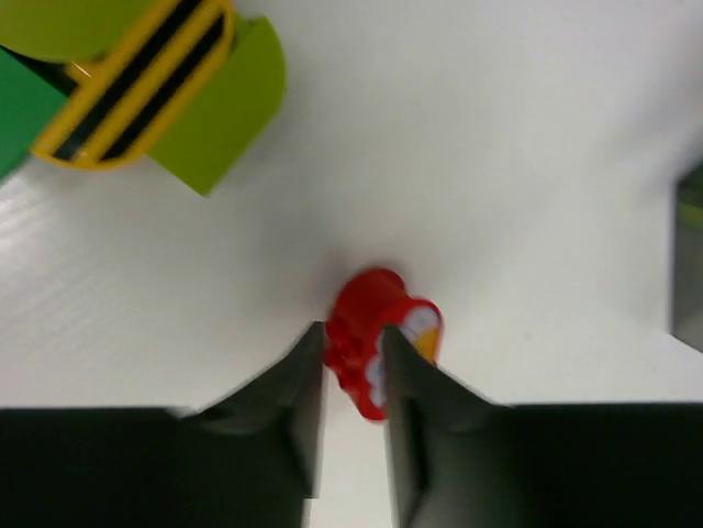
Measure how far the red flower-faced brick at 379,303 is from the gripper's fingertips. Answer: 1.2 in
